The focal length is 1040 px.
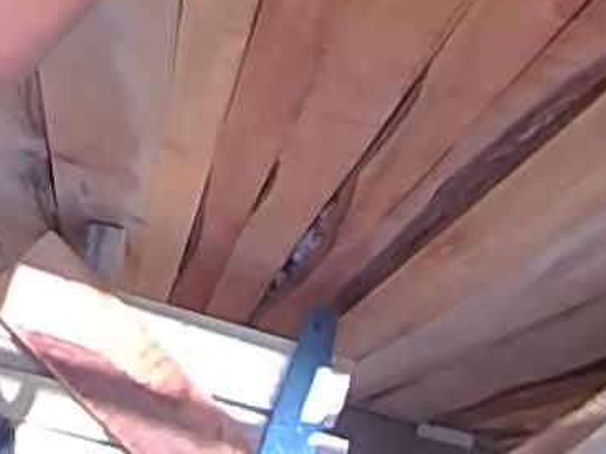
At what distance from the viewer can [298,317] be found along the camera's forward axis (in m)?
1.448

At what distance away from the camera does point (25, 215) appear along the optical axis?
1451mm

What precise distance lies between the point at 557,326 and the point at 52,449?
64.3 cm

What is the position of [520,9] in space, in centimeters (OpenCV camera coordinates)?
(13.6, -14.0, 71.0)

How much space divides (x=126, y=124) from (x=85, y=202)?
0.281m

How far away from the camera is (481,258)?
45.42 inches

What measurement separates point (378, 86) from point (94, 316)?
559 mm

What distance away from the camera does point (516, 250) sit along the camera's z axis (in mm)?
1103

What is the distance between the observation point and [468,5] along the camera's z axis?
71.2 centimetres

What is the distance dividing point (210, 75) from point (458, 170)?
245mm

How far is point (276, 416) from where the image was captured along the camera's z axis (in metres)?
1.312

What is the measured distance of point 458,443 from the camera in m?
2.116

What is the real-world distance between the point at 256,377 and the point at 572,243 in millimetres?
417

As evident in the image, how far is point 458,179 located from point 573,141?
0.505 feet

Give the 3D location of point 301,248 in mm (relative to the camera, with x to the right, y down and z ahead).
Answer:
(-5, 27, 1320)

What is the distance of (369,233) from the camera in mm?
1189

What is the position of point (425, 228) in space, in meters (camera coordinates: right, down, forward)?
(0.123, 0.002, 1.133)

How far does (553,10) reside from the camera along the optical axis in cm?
70.4
